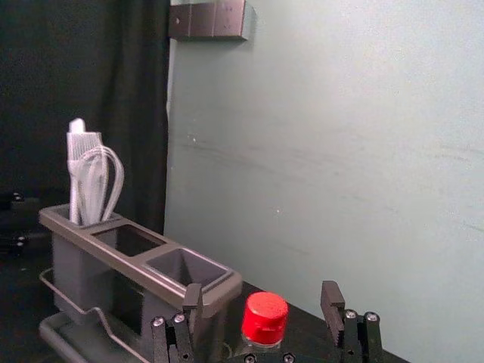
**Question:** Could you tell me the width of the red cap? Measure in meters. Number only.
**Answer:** 0.030

